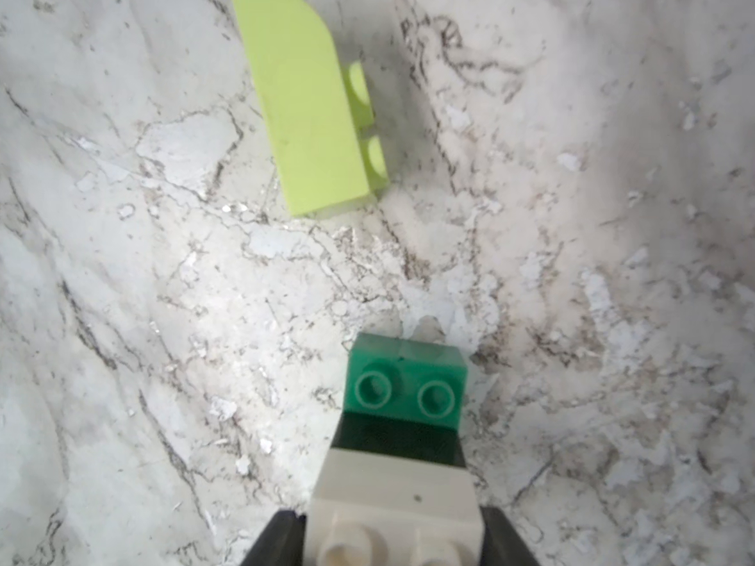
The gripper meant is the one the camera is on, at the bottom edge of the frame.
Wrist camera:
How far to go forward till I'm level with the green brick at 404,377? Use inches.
1.1
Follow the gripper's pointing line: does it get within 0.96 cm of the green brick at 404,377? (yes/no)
No
